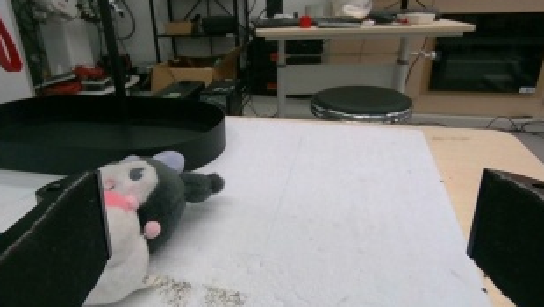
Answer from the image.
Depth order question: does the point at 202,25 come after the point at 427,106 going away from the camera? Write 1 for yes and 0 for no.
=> 1
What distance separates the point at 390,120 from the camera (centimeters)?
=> around 114 cm
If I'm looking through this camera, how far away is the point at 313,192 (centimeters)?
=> around 30 cm
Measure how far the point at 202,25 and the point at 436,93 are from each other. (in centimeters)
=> around 179 cm
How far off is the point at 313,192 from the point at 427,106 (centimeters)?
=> around 247 cm
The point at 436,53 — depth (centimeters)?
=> around 243 cm
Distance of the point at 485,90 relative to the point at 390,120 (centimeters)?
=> around 168 cm
